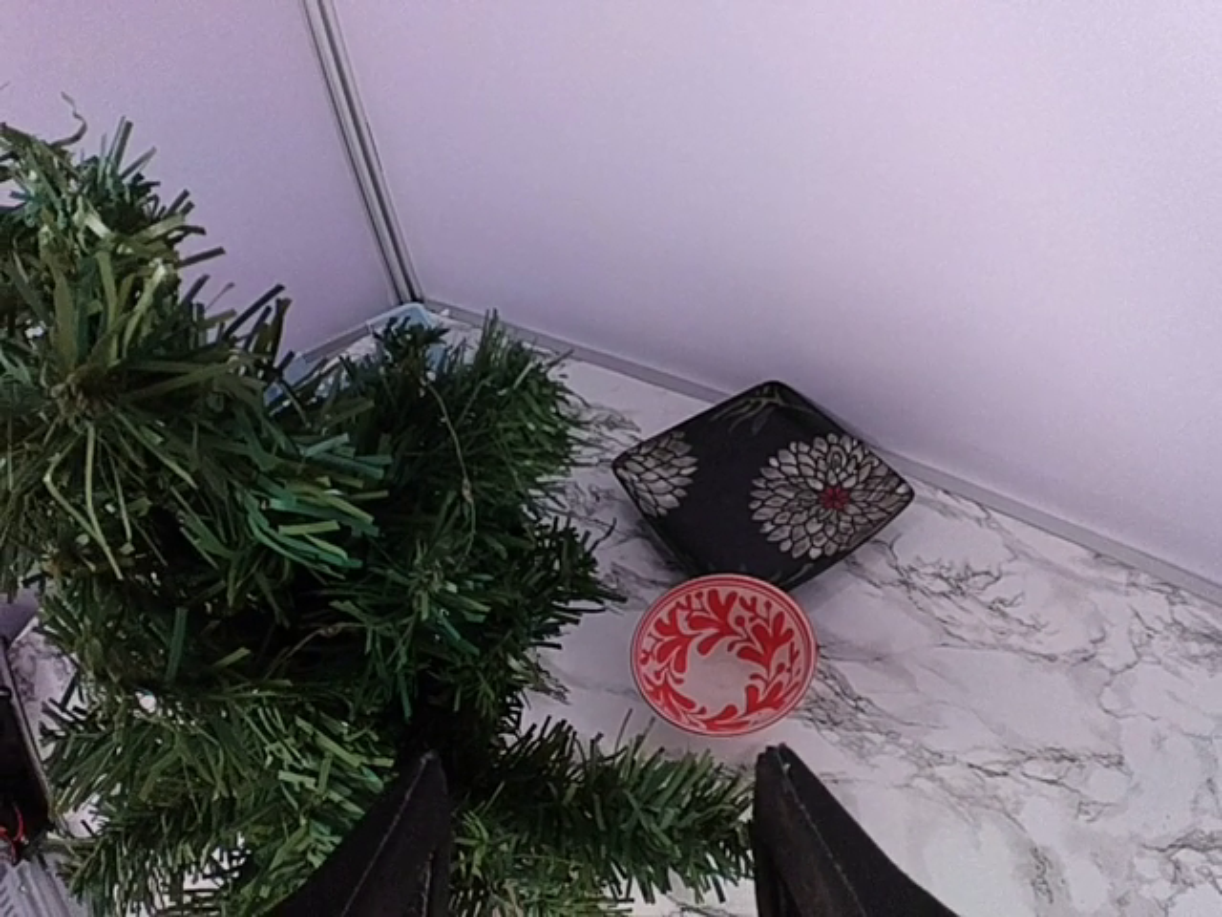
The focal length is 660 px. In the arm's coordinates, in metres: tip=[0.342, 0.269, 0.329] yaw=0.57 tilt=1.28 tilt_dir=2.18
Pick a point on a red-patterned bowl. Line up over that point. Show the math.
Red-patterned bowl: pixel (722, 648)
Spot straight below the gripper: (643, 878)
Offset right in the image ≈ 0.046 m
Offset up in the image ≈ 0.193 m
Image right, in the arm's axes = (cos(yaw), sin(yaw)) = (cos(0.57), sin(0.57)) = (0.842, 0.540)
Image up, in the arm's axes = (-sin(yaw), cos(yaw)) = (-0.540, 0.842)
Move = offset right · image right + offset up · image up = 0.046 · (0.842, 0.540) + 0.193 · (-0.540, 0.842) = (-0.065, 0.187) m
Goal = tip + move = (0.342, 0.269) + (-0.065, 0.187) = (0.277, 0.456) m
Distance to move = √((-0.065)² + 0.187²) = 0.198 m
Lined up to begin with (within 0.02 m)? 0.198 ≥ 0.02, so no
